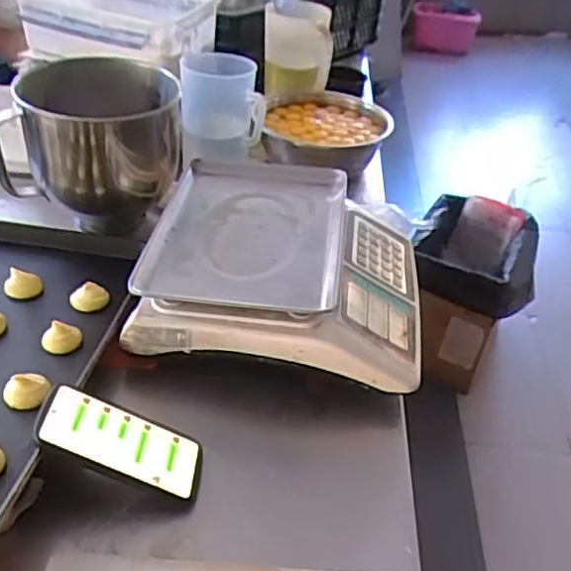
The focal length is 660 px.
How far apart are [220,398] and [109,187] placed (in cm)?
37.2

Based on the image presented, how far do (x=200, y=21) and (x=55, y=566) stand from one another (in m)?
1.05

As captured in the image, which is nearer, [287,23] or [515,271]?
[287,23]

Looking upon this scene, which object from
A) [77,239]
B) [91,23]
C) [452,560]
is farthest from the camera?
[452,560]

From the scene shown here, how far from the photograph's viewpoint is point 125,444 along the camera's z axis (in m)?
0.67

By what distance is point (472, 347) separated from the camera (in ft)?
6.63

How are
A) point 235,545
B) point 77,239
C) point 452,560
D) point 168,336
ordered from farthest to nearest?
1. point 452,560
2. point 77,239
3. point 168,336
4. point 235,545

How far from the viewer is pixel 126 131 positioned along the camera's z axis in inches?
36.84

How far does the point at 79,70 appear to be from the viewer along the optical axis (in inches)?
38.72

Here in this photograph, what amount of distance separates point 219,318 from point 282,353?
8.2cm

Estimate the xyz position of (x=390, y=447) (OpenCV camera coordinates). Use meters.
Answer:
(0.125, 0.194, 0.792)

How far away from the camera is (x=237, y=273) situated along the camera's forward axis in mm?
797

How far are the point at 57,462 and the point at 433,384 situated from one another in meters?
1.52

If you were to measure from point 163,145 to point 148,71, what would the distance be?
0.14 metres

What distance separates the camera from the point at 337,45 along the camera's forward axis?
202.6 cm

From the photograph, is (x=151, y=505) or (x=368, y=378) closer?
(x=151, y=505)

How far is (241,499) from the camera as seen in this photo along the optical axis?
0.69 m

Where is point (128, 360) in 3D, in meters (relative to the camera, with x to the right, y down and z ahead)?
(-0.192, 0.091, 0.807)

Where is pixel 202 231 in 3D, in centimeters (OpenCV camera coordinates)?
(-11.0, -7.1, 87.7)

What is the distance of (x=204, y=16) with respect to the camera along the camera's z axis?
1.30 metres

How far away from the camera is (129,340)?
2.549 feet

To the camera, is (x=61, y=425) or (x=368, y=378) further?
(x=368, y=378)

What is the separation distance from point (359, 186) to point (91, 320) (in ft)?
2.31
